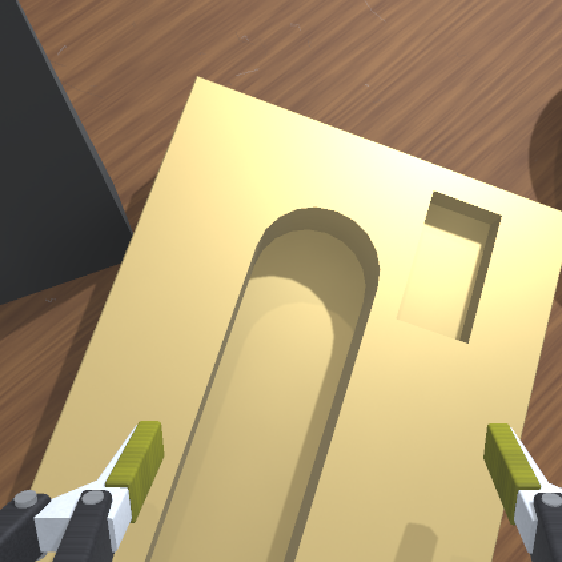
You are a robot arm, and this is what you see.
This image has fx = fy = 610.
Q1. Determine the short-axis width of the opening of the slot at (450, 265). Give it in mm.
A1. 27

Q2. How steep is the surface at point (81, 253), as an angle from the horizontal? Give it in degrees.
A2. 77

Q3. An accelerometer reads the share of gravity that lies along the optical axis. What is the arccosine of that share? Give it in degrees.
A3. 14

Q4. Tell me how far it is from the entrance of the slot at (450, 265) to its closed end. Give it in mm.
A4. 10

